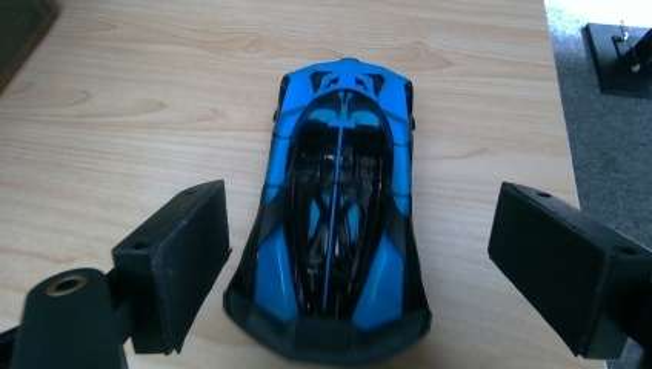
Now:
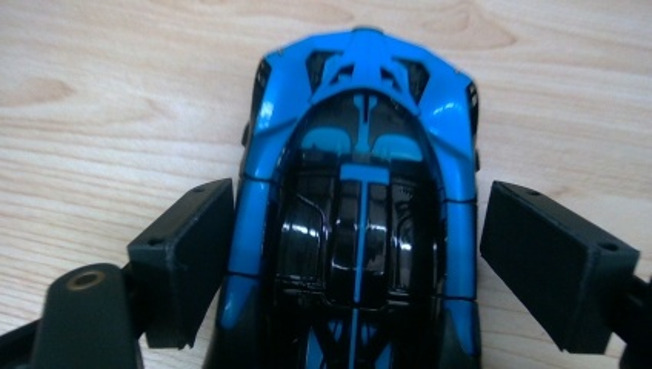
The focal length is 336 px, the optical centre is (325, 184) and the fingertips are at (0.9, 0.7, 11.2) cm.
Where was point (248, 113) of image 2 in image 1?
[276, 106]
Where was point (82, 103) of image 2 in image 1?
[172, 112]
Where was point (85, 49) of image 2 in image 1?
[173, 82]
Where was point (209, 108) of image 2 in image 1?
[251, 111]
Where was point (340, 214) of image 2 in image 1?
[327, 146]
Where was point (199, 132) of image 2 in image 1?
[244, 125]
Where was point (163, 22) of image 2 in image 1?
[221, 64]
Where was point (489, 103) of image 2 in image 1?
[433, 101]
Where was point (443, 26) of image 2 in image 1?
[402, 58]
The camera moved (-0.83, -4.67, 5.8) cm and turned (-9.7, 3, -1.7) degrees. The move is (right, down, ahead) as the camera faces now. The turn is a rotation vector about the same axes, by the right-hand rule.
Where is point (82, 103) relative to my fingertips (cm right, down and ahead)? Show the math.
Same point in image 1: (172, 112)
Lens distortion: small
With the camera's turn undone = (172, 112) rotated by (9.7, -3, 1.7) degrees = (144, 41)
Parallax in x = 144 − 82 = 62 px
Pixels from centre = 144 − 325 = -181 px
Depth = (focal length × move right − pixels from centre × move ahead) / parallax = (336 × (-0.83) − (-181) × 5.8) / 62 = (-278.88 − (-1049.8)) / 62 = 770.92 / 62 = 12.4 cm
Right of the camera = (x − centre x) × depth / focal length = (82 − 325) × 12.4 / 336 = -9.0 cm
Down from the camera = (y − centre y) × depth / focal length = (103 − 184) × 12.4 / 336 = -3.0 cm
From the fingertips = (right, down, depth) − fingertips = (-9.0, -3.0, 12.4) − (0.9, 0.7, 11.2) = (-9.9, -3.7, 1.2) cm
Between the fingers? no
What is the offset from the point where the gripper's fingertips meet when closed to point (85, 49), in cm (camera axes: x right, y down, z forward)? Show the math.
Same point in image 1: (173, 82)
Lens distortion: small
With the camera's turn undone = (173, 82) rotated by (9.7, -3, 1.7) degrees = (144, 7)
Parallax in x = 144 − 85 = 59 px
Pixels from centre = 144 − 325 = -181 px
Depth = (focal length × move right − pixels from centre × move ahead) / parallax = (336 × (-0.83) − (-181) × 5.8) / 59 = (-278.88 − (-1049.8)) / 59 = 770.92 / 59 = 13.1 cm
Right of the camera = (x − centre x) × depth / focal length = (85 − 325) × 13.1 / 336 = -9.4 cm
Down from the camera = (y − centre y) × depth / focal length = (49 − 184) × 13.1 / 336 = -5.3 cm
From the fingertips = (right, down, depth) − fingertips = (-9.4, -5.3, 13.1) − (0.9, 0.7, 11.2) = (-10.3, -6.0, 1.9) cm
Between the fingers? no
